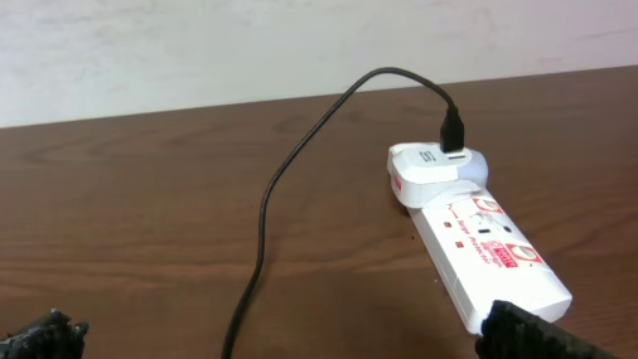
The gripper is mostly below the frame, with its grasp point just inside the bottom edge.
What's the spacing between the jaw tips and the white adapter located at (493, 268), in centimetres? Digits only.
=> 22.6
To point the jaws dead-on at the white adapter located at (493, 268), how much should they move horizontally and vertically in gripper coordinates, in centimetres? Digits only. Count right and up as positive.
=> [14.7, -8.1]
